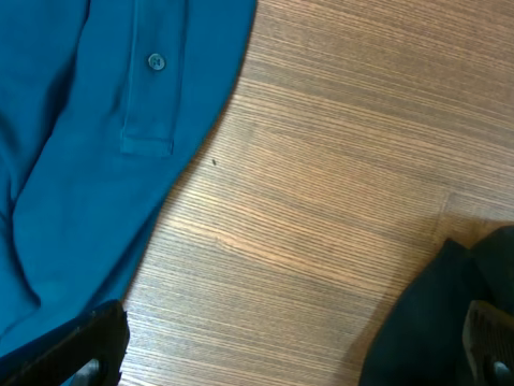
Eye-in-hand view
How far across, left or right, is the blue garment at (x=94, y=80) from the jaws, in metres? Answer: 0.142 metres left
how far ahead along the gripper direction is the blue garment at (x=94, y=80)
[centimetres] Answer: 18.1 centimetres
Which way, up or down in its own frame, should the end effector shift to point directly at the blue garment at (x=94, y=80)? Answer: up
